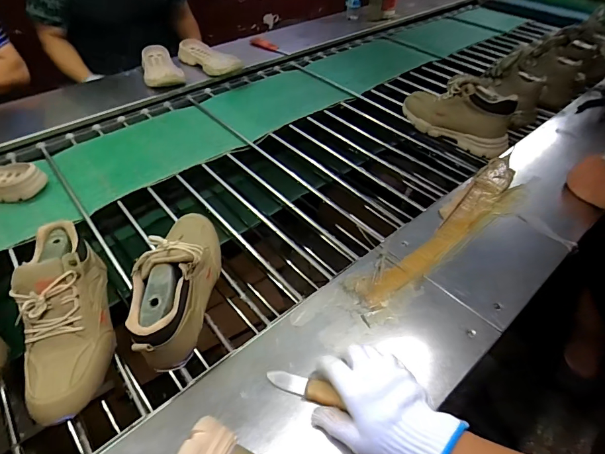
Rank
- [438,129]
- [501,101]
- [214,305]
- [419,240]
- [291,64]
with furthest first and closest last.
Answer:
[291,64] → [214,305] → [438,129] → [501,101] → [419,240]

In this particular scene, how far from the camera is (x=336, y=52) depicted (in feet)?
4.594

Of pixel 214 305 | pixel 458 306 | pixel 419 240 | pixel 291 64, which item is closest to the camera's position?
pixel 458 306

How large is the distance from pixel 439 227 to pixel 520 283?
167mm

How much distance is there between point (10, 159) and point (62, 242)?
0.499 metres

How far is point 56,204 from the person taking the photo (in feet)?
2.635

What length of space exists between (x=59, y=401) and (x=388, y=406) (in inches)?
15.79

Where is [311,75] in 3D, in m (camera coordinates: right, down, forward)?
(0.031, -0.519, 1.276)

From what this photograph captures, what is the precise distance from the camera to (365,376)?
435 mm

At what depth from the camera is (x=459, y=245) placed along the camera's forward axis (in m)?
0.676

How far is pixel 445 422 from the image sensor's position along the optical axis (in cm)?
39.6

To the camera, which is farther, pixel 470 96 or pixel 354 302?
pixel 470 96

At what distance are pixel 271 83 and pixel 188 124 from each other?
32.8cm

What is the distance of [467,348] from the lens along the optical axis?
54.0cm

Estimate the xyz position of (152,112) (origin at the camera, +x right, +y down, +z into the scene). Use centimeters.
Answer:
(-43.0, -32.7, 107.2)

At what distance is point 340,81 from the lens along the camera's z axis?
122.7 cm

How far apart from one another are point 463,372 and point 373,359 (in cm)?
13.7

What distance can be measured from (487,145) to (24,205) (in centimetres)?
104.7

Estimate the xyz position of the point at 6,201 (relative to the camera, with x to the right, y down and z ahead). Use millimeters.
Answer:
(-621, -54, 786)

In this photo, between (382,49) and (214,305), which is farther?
(382,49)

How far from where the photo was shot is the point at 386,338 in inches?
21.56

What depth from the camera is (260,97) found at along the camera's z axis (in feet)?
3.778

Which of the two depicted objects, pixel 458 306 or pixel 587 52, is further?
pixel 587 52
